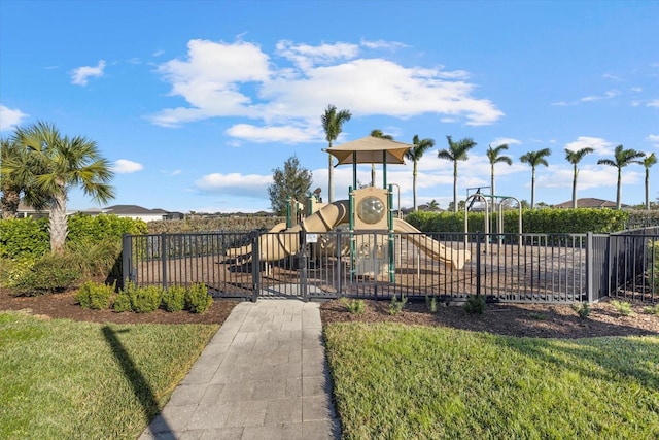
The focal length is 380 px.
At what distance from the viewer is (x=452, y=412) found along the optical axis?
3.17 m

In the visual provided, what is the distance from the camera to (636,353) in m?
4.38

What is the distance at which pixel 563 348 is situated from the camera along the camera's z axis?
4.59 metres

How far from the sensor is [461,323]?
591 centimetres

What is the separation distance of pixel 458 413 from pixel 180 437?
89.7 inches

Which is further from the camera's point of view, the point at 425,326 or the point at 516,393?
the point at 425,326

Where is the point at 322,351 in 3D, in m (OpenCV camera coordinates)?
(-0.08, 1.66, 4.79)

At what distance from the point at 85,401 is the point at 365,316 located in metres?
3.86

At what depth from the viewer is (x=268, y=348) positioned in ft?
16.3

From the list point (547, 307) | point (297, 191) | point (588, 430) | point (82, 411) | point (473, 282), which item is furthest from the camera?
point (297, 191)

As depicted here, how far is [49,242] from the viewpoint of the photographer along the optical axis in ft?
39.4

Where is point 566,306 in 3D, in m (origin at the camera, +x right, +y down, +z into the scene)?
(4.29, 1.56, 6.87)

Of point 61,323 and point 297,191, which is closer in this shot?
point 61,323

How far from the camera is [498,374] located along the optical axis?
12.6 ft

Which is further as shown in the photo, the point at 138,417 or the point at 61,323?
the point at 61,323

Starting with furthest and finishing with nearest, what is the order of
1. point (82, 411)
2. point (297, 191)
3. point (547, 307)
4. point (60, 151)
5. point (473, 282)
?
point (297, 191) > point (60, 151) > point (473, 282) > point (547, 307) > point (82, 411)

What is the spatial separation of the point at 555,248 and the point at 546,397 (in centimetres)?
2049

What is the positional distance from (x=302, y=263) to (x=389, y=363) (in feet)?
11.7

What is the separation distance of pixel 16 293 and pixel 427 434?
9093 millimetres

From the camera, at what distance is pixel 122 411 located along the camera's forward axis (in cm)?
342

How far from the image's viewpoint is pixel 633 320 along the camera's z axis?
609 centimetres

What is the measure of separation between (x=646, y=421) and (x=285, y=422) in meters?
2.90

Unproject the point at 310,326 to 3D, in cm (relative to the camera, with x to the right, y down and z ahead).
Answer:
(-29, 163, 586)
